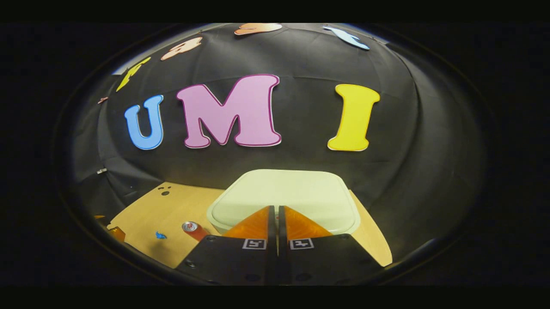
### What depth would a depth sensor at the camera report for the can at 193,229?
26.1 cm

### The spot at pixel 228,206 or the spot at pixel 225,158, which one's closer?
the spot at pixel 228,206

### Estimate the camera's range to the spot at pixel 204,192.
60.9 cm

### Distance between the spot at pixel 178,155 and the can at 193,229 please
39.4 cm

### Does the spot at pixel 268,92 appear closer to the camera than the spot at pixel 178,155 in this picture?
yes

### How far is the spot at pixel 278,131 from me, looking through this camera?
40.8 cm

